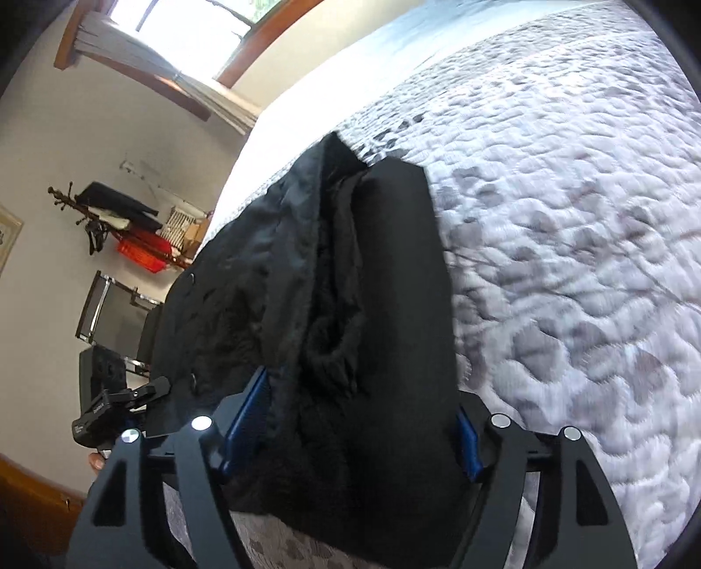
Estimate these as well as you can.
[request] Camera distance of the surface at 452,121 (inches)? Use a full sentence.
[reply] The estimated depth of the surface at 452,121 from the camera is 8.1 in.
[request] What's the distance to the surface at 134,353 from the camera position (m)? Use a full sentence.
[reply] Measured from the camera, the surface at 134,353 is 1.591 m away.
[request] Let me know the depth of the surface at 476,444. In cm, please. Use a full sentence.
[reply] From the lens, the surface at 476,444 is about 6.5 cm away.
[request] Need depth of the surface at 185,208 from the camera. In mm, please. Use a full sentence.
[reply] From where the picture was taken, the surface at 185,208 is about 2189 mm away.
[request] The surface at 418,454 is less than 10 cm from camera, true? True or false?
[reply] True.
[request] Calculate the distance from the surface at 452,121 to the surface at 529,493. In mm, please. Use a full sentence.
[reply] The distance from the surface at 452,121 to the surface at 529,493 is 289 mm.
